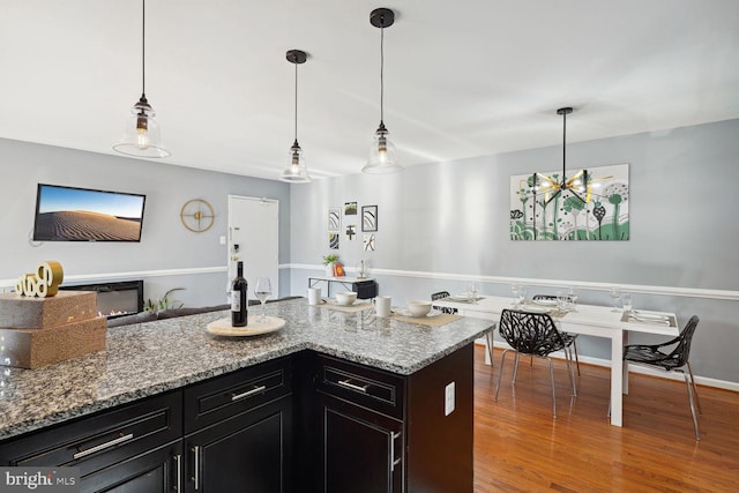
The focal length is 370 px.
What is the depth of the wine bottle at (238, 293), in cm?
174.3
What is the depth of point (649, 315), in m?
3.02
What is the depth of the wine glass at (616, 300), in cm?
322.1
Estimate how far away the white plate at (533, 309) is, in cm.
332.8
